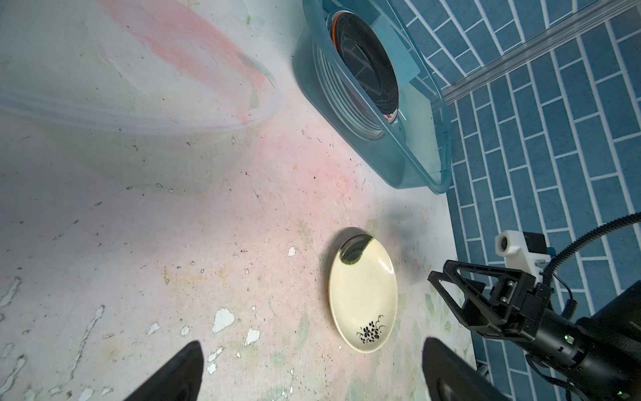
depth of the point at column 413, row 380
about 39.1 centimeters
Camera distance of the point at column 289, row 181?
about 28.9 centimeters
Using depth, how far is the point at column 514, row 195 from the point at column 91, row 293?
about 80.7 centimeters
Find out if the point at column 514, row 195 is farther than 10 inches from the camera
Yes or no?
yes
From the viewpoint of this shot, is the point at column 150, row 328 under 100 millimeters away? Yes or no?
no
